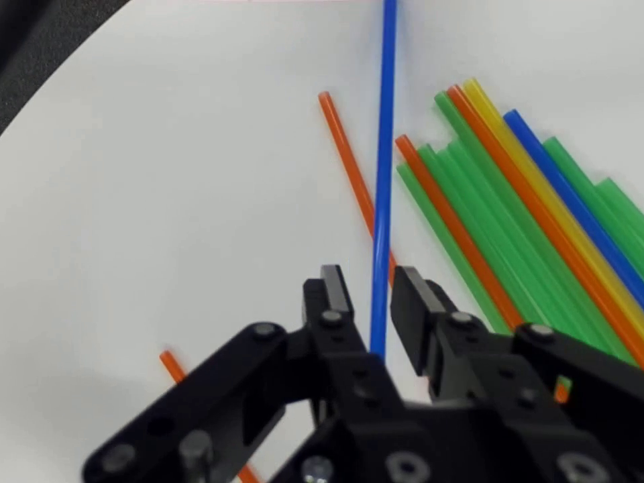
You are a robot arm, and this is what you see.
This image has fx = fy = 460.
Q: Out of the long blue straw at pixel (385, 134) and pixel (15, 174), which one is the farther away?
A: Pixel (15, 174) is further.
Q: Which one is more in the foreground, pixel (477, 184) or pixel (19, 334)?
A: Pixel (477, 184) is nearer the lens.
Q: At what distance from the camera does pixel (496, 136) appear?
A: Around 27.3 cm.
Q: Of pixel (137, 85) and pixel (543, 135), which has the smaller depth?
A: Looks like pixel (543, 135).
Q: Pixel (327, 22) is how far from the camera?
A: Roughly 31.2 cm.
